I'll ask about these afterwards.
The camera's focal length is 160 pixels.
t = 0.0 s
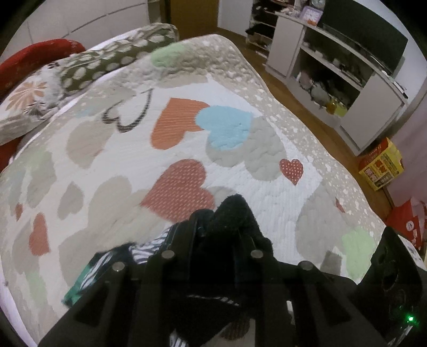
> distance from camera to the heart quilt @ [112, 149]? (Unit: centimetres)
23.7 centimetres or so.
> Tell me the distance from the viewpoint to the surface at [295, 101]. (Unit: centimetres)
Roughly 115.0 centimetres from the viewpoint.
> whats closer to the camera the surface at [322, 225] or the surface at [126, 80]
The surface at [322, 225] is nearer.
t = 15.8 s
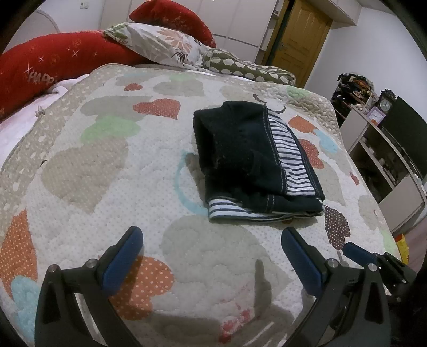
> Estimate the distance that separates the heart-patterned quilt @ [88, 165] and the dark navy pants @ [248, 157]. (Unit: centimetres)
About 17.9 centimetres, straight-line.
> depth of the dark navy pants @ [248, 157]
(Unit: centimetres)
Close to 13.9 centimetres.
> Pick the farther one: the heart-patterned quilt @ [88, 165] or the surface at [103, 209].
The farther one is the heart-patterned quilt @ [88, 165].
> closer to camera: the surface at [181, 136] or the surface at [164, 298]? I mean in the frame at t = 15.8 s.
Looks like the surface at [164, 298].
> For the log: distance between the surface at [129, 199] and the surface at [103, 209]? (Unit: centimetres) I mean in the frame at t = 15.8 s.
I'd say 2.8 centimetres.
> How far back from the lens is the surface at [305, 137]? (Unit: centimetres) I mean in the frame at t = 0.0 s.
27.1 centimetres, roughly.
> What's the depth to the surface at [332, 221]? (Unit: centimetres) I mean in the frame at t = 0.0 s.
20.0 centimetres or so.
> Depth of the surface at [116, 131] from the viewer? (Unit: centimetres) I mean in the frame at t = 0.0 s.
Close to 25.2 centimetres.
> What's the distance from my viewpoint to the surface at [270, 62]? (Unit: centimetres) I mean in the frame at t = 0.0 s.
It's roughly 120.8 centimetres from the lens.
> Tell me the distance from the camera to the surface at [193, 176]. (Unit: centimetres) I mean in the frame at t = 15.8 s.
Roughly 18.3 centimetres from the viewpoint.
